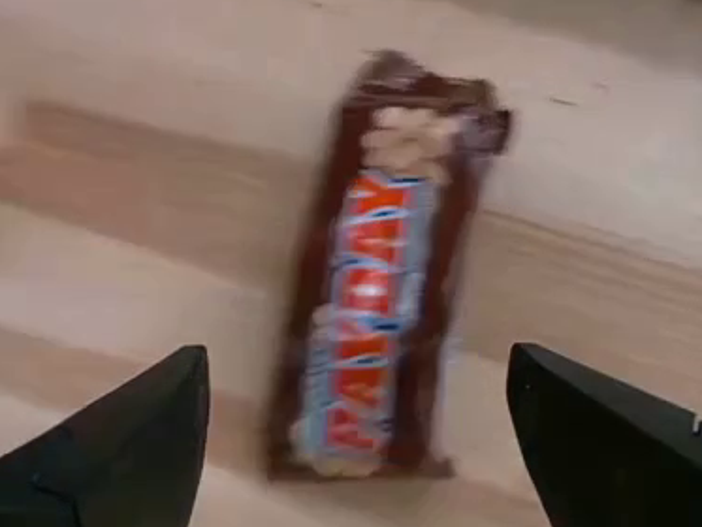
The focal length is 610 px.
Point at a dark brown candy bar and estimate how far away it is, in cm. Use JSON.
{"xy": [424, 123], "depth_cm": 11.9}
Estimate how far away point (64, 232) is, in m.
0.145
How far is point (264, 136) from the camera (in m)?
0.139
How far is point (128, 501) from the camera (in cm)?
6.9
